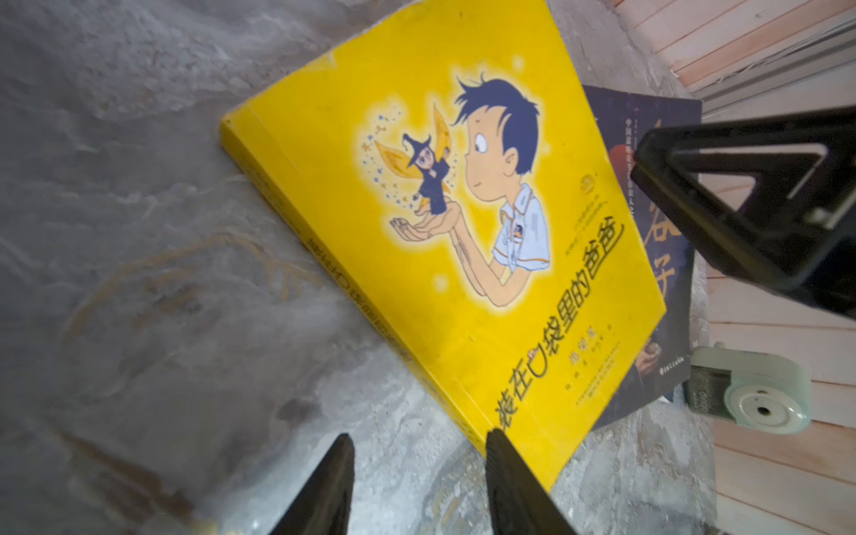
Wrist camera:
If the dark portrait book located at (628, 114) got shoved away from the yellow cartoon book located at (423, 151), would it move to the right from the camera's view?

yes

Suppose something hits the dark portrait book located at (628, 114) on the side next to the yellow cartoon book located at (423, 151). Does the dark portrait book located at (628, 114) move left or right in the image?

right

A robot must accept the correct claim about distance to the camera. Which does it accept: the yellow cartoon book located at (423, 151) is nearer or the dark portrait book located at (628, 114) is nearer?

the yellow cartoon book is nearer

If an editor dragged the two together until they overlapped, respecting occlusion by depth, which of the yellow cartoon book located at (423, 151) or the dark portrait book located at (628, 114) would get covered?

the dark portrait book

